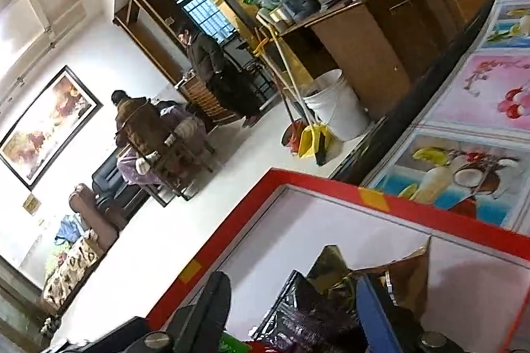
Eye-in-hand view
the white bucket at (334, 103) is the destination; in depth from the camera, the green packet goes farther
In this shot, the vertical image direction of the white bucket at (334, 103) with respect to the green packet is up.
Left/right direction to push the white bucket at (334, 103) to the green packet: left.
